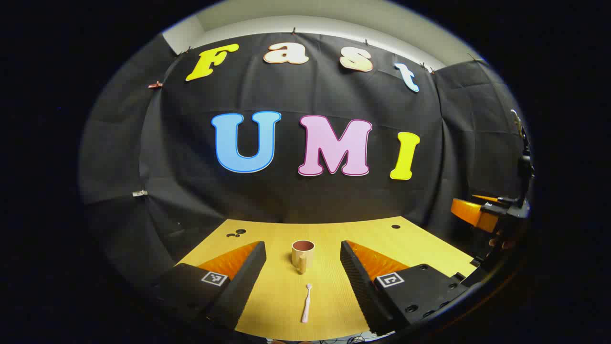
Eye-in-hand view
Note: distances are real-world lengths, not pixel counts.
Quick check: how far is the point at column 221, row 163 from the point at column 372, row 74? -> approx. 95.9 cm
Let me know the depth of the point at column 372, row 74. -> approx. 61.6 cm
distance camera the point at column 296, row 192 -> approx. 72.4 cm
i need the depth for the point at column 221, row 163 -> approx. 63.9 cm
How far apart are the point at column 352, row 65 and the point at column 371, row 275 in real space, point to point? -> approx. 93.4 cm
Estimate the distance from the camera to the point at column 371, row 275. -> approx. 7.8 cm
